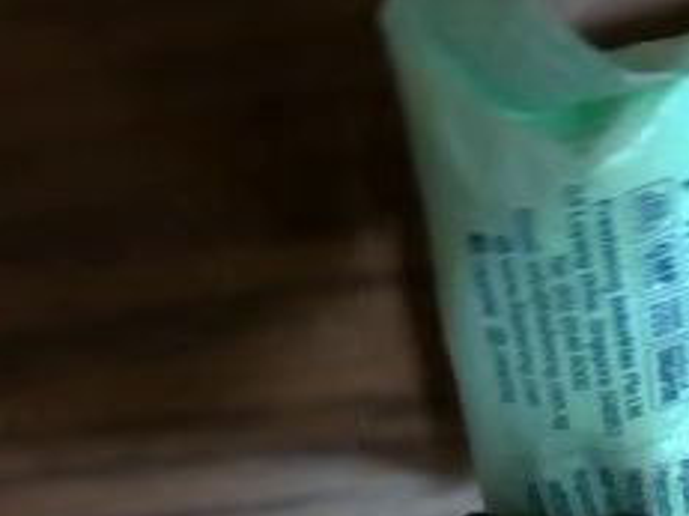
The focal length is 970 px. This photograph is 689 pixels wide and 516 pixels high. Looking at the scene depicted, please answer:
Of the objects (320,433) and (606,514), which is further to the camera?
(320,433)

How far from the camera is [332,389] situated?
0.10 metres

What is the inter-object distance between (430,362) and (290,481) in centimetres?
2.0

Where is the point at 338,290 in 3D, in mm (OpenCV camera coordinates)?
(0, 3, 98)

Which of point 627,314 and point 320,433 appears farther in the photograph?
point 320,433

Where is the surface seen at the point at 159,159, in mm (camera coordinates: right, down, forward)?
(-16, -9, 93)

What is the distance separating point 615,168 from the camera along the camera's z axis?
0.239 ft

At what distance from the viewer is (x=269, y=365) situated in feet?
0.33

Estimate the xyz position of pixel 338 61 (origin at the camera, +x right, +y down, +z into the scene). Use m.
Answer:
(0.000, -0.018, 0.090)

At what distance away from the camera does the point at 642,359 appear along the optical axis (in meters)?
0.08

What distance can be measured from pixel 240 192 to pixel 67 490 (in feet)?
0.12

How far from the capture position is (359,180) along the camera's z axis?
0.308 feet

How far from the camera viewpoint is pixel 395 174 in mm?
94

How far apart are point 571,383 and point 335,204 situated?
2.9cm

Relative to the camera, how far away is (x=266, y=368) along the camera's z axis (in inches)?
3.99

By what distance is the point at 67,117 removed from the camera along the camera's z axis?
0.302 feet

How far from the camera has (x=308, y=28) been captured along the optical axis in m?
0.09
